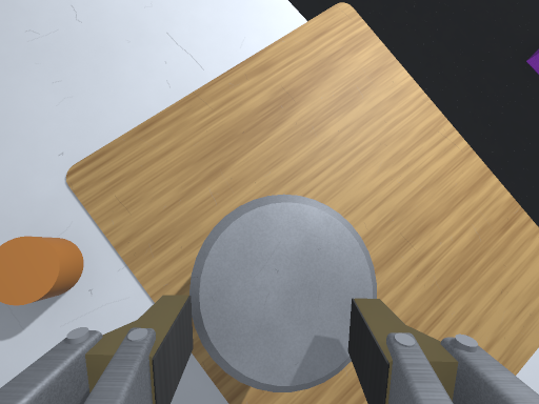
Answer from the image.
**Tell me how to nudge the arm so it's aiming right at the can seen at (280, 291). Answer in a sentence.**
In its own frame, the gripper should go toward the can seen at (280, 291) by 0.004 m to the right and 0.007 m up.

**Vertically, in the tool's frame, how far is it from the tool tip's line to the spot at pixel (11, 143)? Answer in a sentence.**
According to the wrist camera, the spot at pixel (11, 143) sits relative to the claw's center line at 0.066 m up.

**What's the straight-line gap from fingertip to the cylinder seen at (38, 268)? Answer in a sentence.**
The Euclidean distance from the gripper fingertips to the cylinder seen at (38, 268) is 0.160 m.

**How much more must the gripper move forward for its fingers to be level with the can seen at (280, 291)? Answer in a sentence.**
The approach-axis offset between the TCP and the can seen at (280, 291) is 0.008 m.

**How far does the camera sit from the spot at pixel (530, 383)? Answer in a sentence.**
The camera sees the spot at pixel (530, 383) at a depth of 0.222 m.

